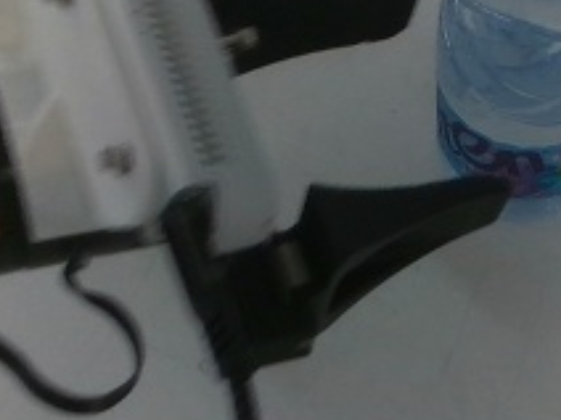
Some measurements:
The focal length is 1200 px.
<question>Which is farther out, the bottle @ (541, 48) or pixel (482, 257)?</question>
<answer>It's pixel (482, 257).</answer>
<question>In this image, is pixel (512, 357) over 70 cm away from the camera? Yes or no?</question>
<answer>no</answer>
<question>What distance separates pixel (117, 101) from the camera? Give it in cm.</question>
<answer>Pixel (117, 101) sits about 25.6 cm away.</answer>
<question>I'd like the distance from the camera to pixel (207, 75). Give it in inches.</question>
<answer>I'd say 10.4 in.</answer>
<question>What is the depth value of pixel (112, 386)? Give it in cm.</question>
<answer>The depth is 42.8 cm.</answer>
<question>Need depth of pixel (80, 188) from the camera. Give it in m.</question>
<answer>Roughly 0.280 m from the viewpoint.</answer>
